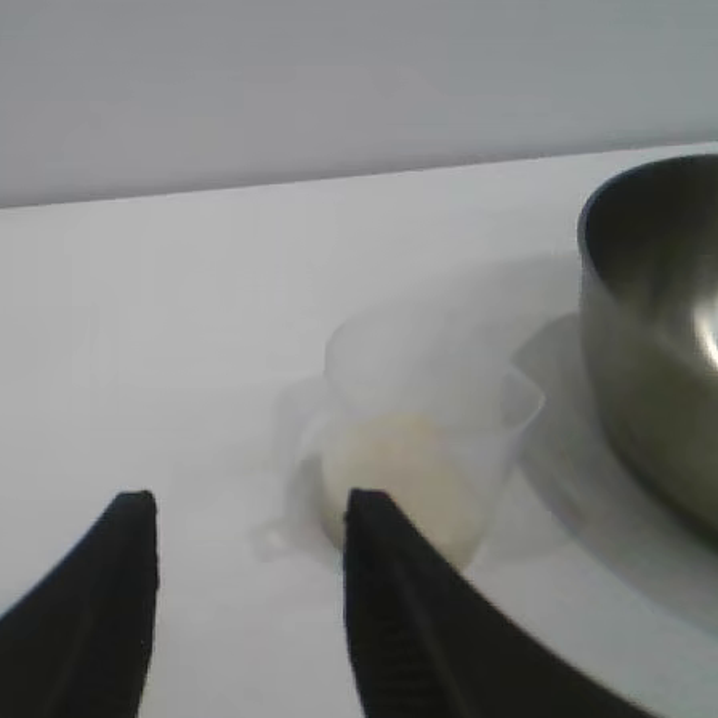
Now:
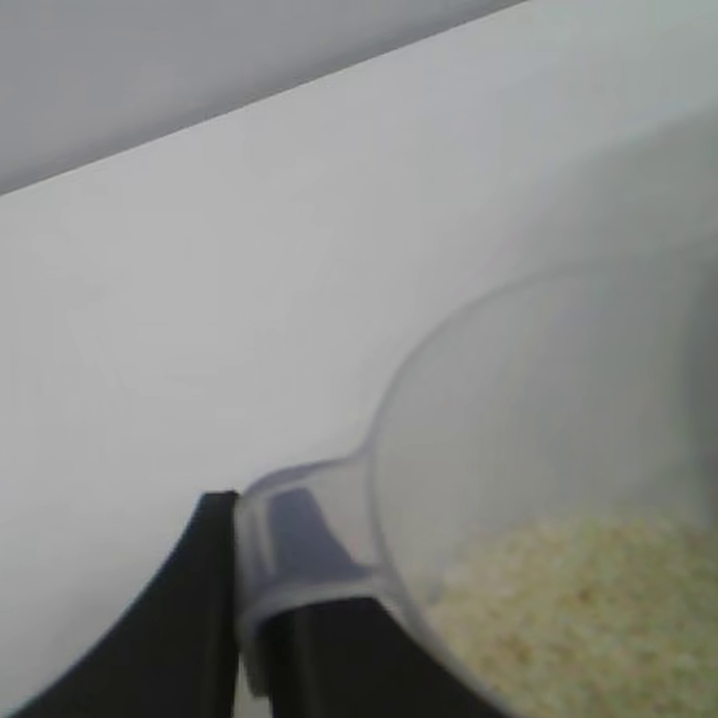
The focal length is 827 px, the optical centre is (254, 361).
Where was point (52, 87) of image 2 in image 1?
[188, 140]
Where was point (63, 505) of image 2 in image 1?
[182, 369]
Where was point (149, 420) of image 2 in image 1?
[232, 341]
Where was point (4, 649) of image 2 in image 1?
[152, 422]
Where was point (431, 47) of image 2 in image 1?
[427, 177]
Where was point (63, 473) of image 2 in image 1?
[182, 355]
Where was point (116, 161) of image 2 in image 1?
[217, 195]
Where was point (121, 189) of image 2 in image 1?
[219, 214]
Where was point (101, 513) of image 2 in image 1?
[204, 377]
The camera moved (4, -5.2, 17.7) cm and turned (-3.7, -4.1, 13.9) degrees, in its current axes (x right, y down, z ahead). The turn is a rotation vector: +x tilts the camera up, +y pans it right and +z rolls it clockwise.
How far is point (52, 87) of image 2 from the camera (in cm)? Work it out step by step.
Same point in image 1: (188, 140)
Lens distortion: small
Without the rotation = (188, 140) rotated by (3.7, 4.1, -13.9) degrees = (188, 99)
Parallax in x = 188 - 52 = 136 px
Pixels from centre = 188 - 254 = -66 px
Depth = (focal length * move right - pixels from centre * move ahead) / parallax = (827 * 4 - (-66) * 17.7) / 136 = (3308 - (-1168.2)) / 136 = 4476.2 / 136 = 32.9 cm
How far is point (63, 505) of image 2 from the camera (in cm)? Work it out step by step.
Same point in image 1: (182, 369)
Lens distortion: small
Without the rotation = (182, 369) rotated by (3.7, 4.1, -13.9) degrees = (238, 326)
Parallax in y = 326 - 505 = -179 px
Pixels from centre = 326 - 361 = -35 px
Depth = (focal length * move down - pixels from centre * move ahead) / parallax = (827 * (-5.2) - (-35) * 17.7) / (-179) = (-4300.4 - (-619.5)) / (-179) = -3680.9 / (-179) = 20.6 cm
